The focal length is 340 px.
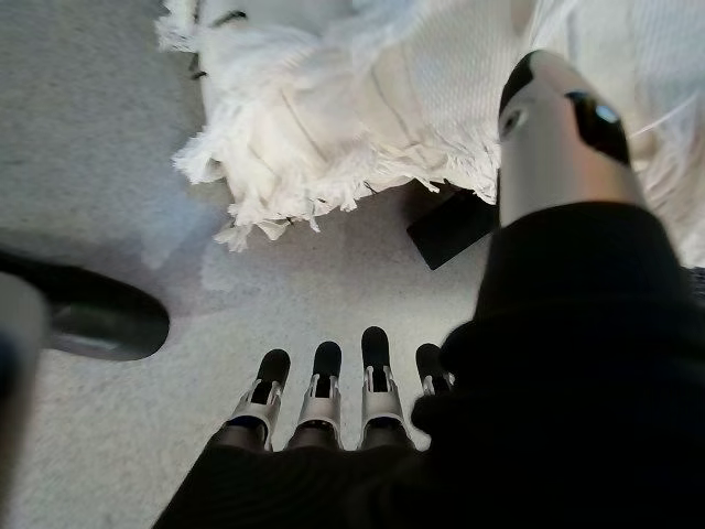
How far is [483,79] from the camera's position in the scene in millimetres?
133

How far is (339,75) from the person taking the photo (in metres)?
0.164

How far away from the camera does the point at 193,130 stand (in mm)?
334

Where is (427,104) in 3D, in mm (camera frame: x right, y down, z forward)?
(36, -77, 155)

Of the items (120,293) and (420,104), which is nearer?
(420,104)

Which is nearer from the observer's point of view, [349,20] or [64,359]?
[349,20]

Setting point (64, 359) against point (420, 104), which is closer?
point (420, 104)

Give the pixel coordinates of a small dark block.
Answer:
[457,229]

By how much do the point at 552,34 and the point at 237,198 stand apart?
288 millimetres

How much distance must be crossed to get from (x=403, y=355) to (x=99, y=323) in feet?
1.128

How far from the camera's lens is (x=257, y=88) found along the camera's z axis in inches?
7.84

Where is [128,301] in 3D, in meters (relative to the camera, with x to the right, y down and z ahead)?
(-0.205, 0.027, 0.314)

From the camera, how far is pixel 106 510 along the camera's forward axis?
1.074 feet

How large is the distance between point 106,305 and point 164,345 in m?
0.062

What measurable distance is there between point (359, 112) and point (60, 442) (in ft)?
1.249

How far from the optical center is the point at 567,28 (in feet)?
0.353

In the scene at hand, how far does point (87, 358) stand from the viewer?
30.5 centimetres

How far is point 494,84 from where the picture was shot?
0.132m
